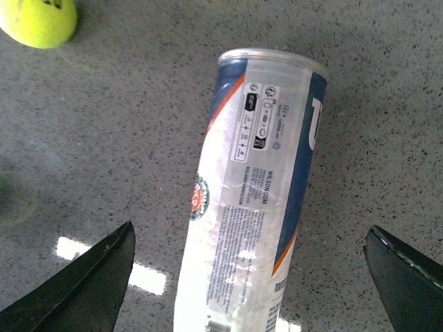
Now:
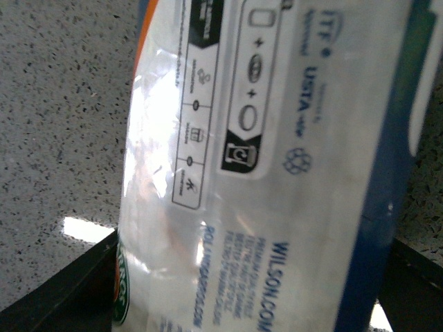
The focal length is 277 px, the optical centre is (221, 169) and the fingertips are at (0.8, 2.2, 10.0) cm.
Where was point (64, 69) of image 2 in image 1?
[163, 106]
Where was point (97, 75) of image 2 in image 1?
[182, 111]
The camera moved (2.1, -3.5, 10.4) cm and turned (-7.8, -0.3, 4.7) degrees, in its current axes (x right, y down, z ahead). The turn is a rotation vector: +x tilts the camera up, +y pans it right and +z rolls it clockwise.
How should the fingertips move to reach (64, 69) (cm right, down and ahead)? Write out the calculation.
Same point in image 1: (163, 106)
Lens distortion: small
Corrected for the turn = (163, 106) rotated by (7.8, 0.3, -4.7) degrees = (155, 70)
Parallax in x = 155 - 64 = 91 px
Pixels from centre = 155 - 221 = -66 px
Depth = (focal length * move right - pixels from centre * move ahead) / parallax = (277 * 2.1 - (-66) * 10.4) / 91 = (581.7 - (-686.4)) / 91 = 1268.1 / 91 = 13.9 cm
Right of the camera ~ -8.0 cm
Down from the camera ~ -5.1 cm
Offset = (right, down, depth) - fingertips = (-8.0, -5.1, 13.9) - (0.8, 2.2, 10.0) = (-8.8, -7.3, 3.9) cm
Between the fingers? no
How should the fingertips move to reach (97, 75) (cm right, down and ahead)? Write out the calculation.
Same point in image 1: (182, 111)
Lens distortion: small
Corrected for the turn = (182, 111) rotated by (7.8, 0.3, -4.7) degrees = (176, 74)
Parallax in x = 176 - 97 = 79 px
Pixels from centre = 176 - 221 = -45 px
Depth = (focal length * move right - pixels from centre * move ahead) / parallax = (277 * 2.1 - (-45) * 10.4) / 79 = (581.7 - (-468)) / 79 = 1049.7 / 79 = 13.3 cm
Right of the camera ~ -6.1 cm
Down from the camera ~ -4.6 cm
Offset = (right, down, depth) - fingertips = (-6.1, -4.6, 13.3) - (0.8, 2.2, 10.0) = (-6.9, -6.8, 3.3) cm
Between the fingers? no
